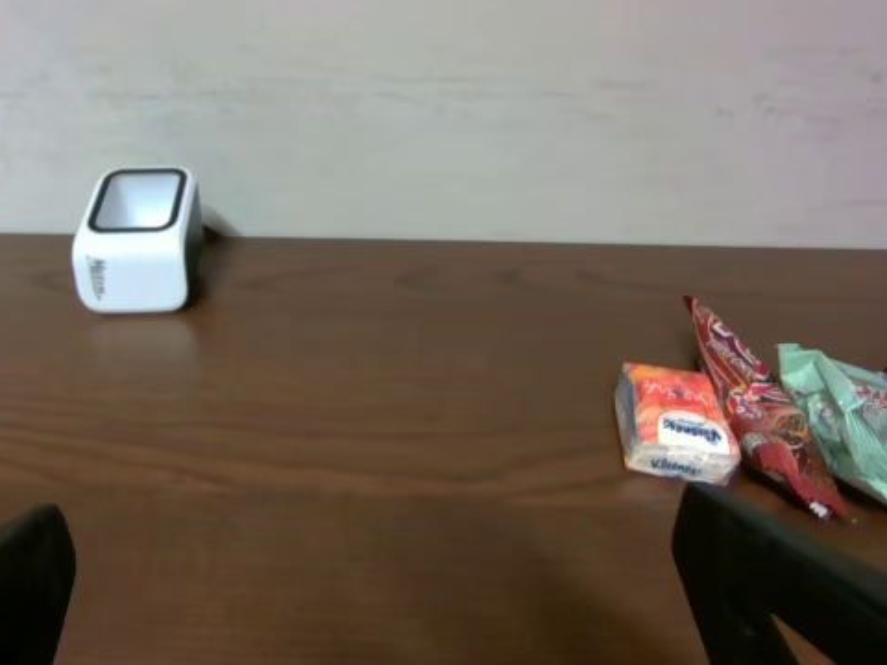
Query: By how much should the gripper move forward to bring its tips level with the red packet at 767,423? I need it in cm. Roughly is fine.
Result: approx. 21cm
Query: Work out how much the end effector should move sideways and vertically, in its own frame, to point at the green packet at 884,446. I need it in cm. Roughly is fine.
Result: 26cm right, 10cm down
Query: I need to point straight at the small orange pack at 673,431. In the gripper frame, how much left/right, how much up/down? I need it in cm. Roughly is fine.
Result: 17cm right, 11cm down
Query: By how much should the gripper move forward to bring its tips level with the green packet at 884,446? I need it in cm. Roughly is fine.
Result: approx. 17cm
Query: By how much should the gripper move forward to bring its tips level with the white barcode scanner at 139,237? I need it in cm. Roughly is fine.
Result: approx. 38cm
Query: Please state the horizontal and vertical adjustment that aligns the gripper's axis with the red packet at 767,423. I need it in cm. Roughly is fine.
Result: 23cm right, 12cm down
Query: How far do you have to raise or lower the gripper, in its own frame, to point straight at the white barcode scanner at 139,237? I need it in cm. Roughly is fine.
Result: 6cm down
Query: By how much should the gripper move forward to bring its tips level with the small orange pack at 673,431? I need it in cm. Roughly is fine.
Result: approx. 20cm
